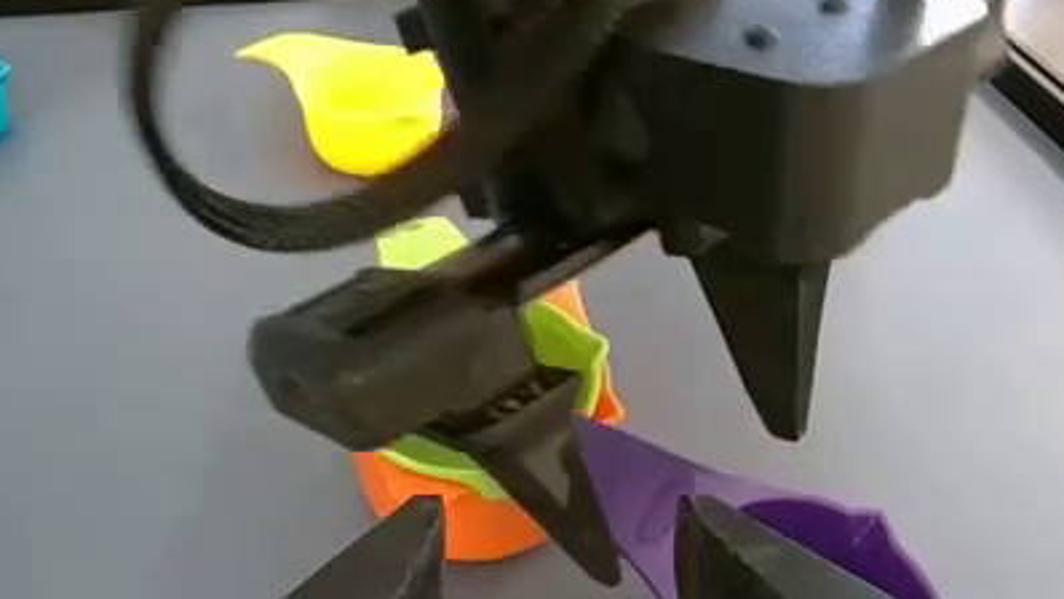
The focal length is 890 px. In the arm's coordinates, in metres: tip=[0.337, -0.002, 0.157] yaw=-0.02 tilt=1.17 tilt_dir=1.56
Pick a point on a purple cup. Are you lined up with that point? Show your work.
Purple cup: at (642, 477)
Spot straight below the gripper: below the picture
Error right in the picture ~ 0.024 m
Error up in the picture ~ 0.086 m
Picture right, in the arm's axes = (cos(yaw), sin(yaw)) = (cos(-0.02), sin(-0.02)) = (1.000, -0.020)
Picture up, in the arm's axes = (-sin(yaw), cos(yaw)) = (0.020, 1.000)
Move = error right * picture right + error up * picture up = 0.024 * (1.000, -0.020) + 0.086 * (0.020, 1.000) = (0.026, 0.086) m
New position = tip + move = (0.337, -0.002) + (0.026, 0.086) = (0.363, 0.084) m
Length of the move = sqrt(0.026**2 + 0.086**2) = 0.090 m
Lined up (within 0.02 m)? 0.090 >= 0.02, so no
